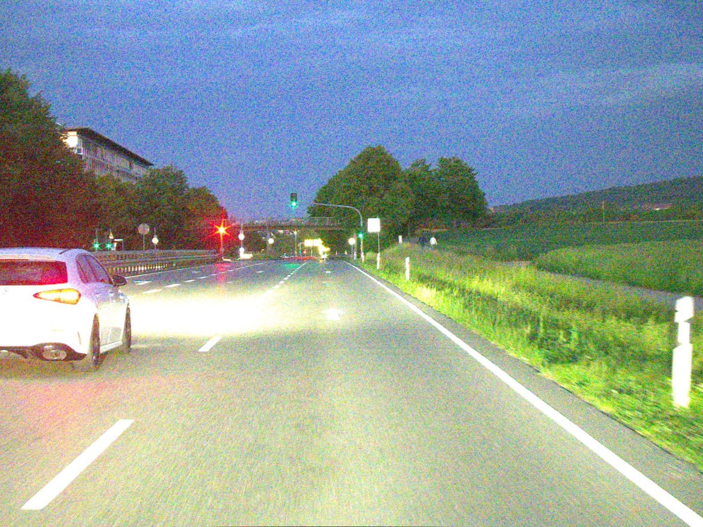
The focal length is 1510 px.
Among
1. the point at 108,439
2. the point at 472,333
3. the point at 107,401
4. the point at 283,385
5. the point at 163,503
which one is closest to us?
the point at 163,503

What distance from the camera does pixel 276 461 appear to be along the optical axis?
1017 cm

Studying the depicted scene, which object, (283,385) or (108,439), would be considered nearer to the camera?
(108,439)

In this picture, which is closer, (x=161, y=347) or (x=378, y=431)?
(x=378, y=431)

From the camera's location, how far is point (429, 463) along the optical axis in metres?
10.2

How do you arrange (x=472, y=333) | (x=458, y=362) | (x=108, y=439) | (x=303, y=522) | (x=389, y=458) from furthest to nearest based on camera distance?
(x=472, y=333) > (x=458, y=362) > (x=108, y=439) > (x=389, y=458) > (x=303, y=522)

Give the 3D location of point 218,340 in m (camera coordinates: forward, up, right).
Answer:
(22.24, -1.13, -1.97)

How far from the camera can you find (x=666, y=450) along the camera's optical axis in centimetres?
1093

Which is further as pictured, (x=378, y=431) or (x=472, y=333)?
(x=472, y=333)

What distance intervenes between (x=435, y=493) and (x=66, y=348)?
7.21 meters

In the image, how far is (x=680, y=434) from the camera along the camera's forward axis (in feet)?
39.1

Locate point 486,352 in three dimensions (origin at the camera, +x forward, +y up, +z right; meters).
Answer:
(19.84, -1.16, 1.77)

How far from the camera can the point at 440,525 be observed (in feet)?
26.2

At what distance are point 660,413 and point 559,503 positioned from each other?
16.2ft

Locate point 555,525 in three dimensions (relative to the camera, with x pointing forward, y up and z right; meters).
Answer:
(8.00, -1.38, 1.08)

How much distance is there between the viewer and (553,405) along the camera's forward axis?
13.8m

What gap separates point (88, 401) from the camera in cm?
1375

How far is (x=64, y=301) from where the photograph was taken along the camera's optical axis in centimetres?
1549

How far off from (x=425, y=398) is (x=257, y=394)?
1643mm

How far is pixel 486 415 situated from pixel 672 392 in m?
2.96

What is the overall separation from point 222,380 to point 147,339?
644cm

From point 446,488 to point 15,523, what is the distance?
264cm

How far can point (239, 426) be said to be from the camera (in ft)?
39.8
